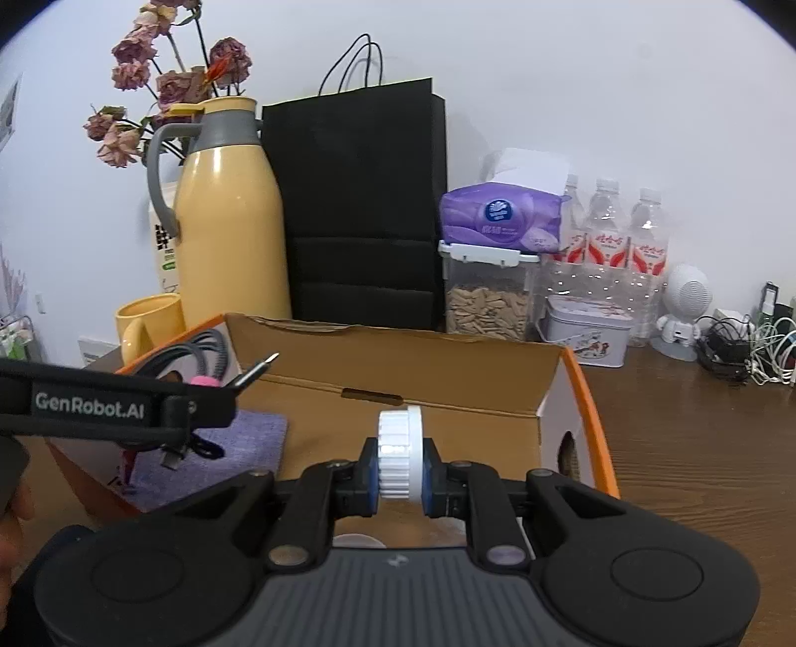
Suppose a fan blew on the yellow thermos jug from the side that faces away from the centre of the picture. Which way would it get pushed, left or right?
A) right B) left
A
Which direction, left or right from the camera's perspective, does the yellow thermos jug travel if someone pushes it directly toward the white cap at (x=399, y=427)?
A) right B) left
A
Of the statements the white cap at (x=399, y=427) is nearer or the yellow thermos jug is nearer, regarding closeness to the lens, which one holds?
A) the yellow thermos jug is nearer B) the white cap is nearer
B
When rendering a z-buffer whose values increase with distance from the camera, which has the smaller value, the white cap at (x=399, y=427) or the yellow thermos jug?
A) the yellow thermos jug B) the white cap
B
